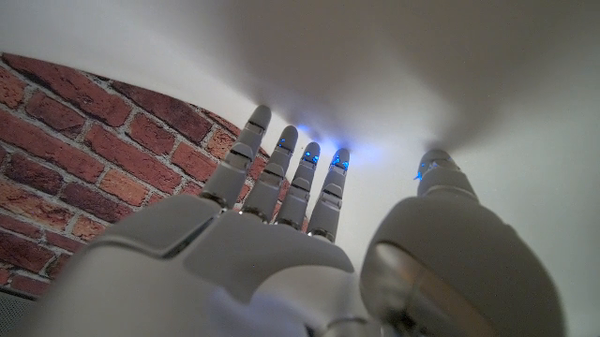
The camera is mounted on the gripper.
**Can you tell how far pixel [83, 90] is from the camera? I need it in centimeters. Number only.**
40.2

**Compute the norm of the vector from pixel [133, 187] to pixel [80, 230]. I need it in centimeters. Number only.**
16.6

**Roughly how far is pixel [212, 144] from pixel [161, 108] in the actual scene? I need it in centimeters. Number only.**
11.6

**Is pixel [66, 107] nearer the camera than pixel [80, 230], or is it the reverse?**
pixel [66, 107]

